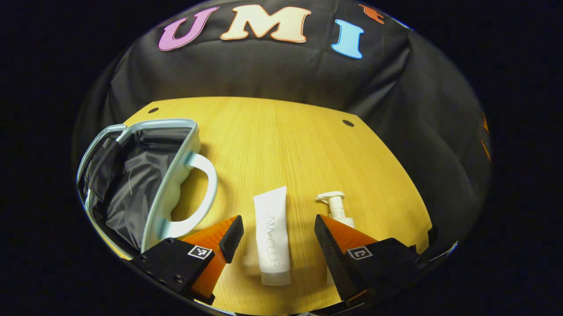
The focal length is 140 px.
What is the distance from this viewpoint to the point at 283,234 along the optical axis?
0.164 meters

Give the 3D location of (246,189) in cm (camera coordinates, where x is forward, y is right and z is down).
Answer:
(23.1, -6.0, 5.6)

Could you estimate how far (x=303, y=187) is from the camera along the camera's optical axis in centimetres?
25.2

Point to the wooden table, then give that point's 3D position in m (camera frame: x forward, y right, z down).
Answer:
(281, 145), at (0.337, 0.001, -0.043)

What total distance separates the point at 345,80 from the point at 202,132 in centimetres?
62.2

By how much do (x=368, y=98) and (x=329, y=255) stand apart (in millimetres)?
771

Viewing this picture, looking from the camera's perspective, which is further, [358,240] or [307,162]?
[307,162]

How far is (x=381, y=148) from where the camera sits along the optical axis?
41.6 cm

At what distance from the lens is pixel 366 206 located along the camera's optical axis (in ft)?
0.769

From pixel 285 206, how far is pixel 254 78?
557 mm

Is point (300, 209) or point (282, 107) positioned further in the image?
point (282, 107)

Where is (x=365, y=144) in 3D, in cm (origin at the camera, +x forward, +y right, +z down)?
(41.2, 28.4, -6.2)

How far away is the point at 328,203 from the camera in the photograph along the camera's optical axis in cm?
22.4

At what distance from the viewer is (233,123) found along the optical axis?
0.380 meters

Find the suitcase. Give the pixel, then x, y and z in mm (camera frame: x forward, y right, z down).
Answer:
(169, 189), at (140, -149, 43)

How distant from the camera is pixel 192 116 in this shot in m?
0.387

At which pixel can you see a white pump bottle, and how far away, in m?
[336,208], 0.194 m

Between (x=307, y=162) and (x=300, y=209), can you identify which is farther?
(x=307, y=162)

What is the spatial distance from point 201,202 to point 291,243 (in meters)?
0.159

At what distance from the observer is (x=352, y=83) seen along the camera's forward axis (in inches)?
19.63

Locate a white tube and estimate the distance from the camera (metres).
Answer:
(272, 235), 0.158 metres
